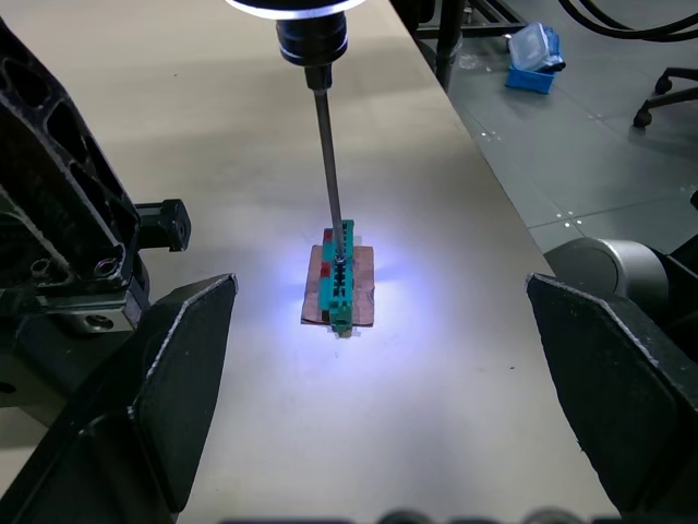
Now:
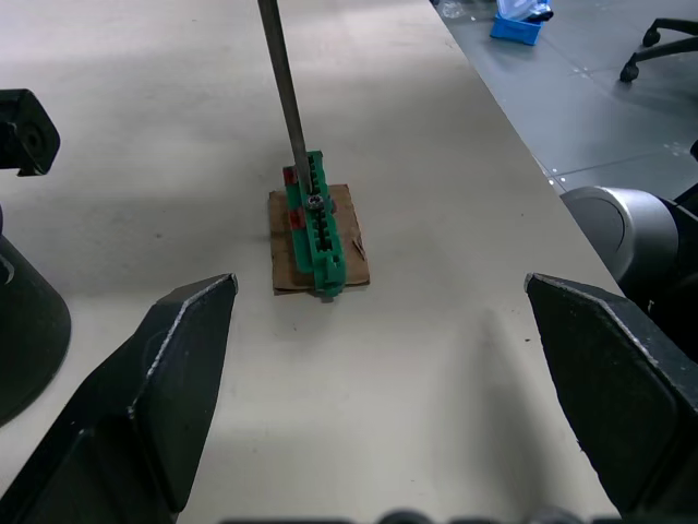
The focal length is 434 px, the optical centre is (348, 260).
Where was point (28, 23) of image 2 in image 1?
[121, 110]
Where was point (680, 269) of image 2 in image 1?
[670, 312]
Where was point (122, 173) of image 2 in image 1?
[202, 234]
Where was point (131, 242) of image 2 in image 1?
hidden
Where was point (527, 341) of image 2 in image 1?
[512, 368]
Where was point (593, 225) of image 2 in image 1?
[591, 272]
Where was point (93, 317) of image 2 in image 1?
hidden
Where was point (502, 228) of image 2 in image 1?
[495, 281]
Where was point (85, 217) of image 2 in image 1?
[177, 269]
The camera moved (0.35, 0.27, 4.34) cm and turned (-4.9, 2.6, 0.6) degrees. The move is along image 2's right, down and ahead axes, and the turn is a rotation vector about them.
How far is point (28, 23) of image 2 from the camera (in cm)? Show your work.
Match in image 1: (121, 110)
Lens distortion: small
With the camera's turn undone = (121, 110) rotated by (4.9, -2.6, -0.6) degrees = (85, 65)
Shift in x = 85 - 28 = 57 px
Pixels from centre = 85 - 348 = -263 px
Depth = (focal length * move right - pixels from centre * move ahead) / shift = (434 * 0.35 - (-263) * 4.34) / 57 = (151.9 - (-1141.42)) / 57 = 1293.32 / 57 = 22.7 cm
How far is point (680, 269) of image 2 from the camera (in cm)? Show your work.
Match in image 1: (670, 312)
Lens distortion: small
With the camera's turn undone = (670, 312) rotated by (4.9, -2.6, -0.6) degrees = (639, 270)
Shift in x = 639 - 680 = -41 px
Pixels from centre = 639 - 348 = 291 px
Depth = (focal length * move right - pixels from centre * move ahead) / shift = (434 * 0.35 - 291 * 4.34) / (-41) = (151.9 - 1262.94) / (-41) = -1111.04 / (-41) = 27.1 cm
